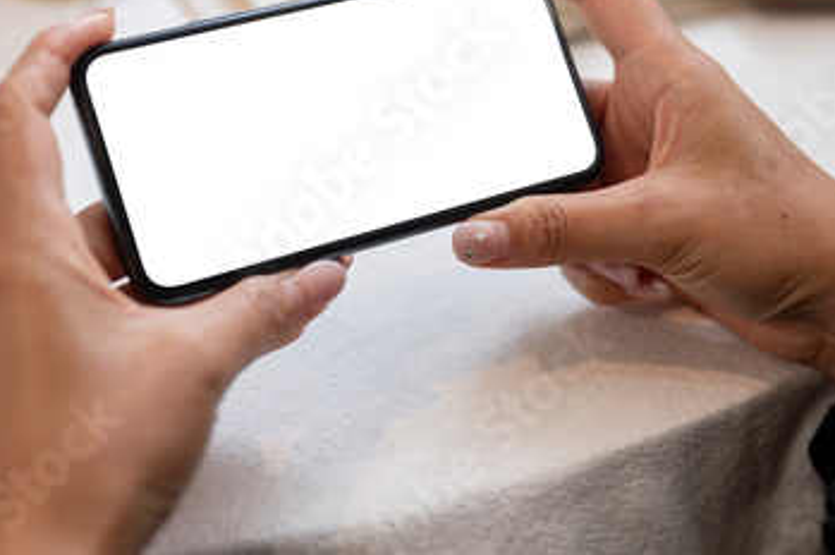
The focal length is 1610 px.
Prompt: 0.2 meters wide hole, the smartphone pass or not
Response: yes

Prompt: Along the viewing direction, how far away is the smartphone?
Response: 0.480 meters

Prompt: how long is the smartphone
Response: 0.143 meters

